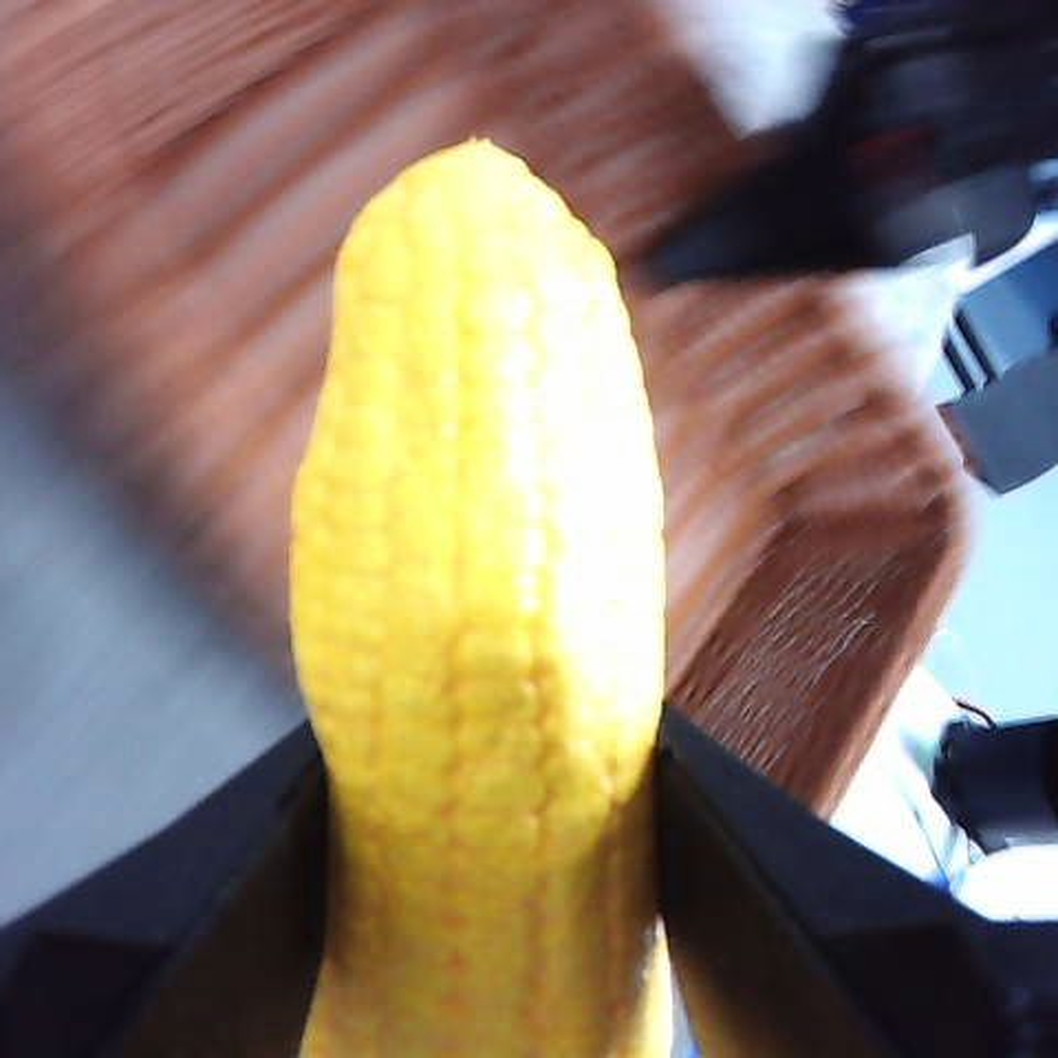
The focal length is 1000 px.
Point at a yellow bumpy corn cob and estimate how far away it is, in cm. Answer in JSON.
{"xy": [479, 556], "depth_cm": 9.2}
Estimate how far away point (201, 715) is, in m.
0.334
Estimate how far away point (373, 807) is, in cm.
9.6
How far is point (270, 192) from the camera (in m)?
0.335
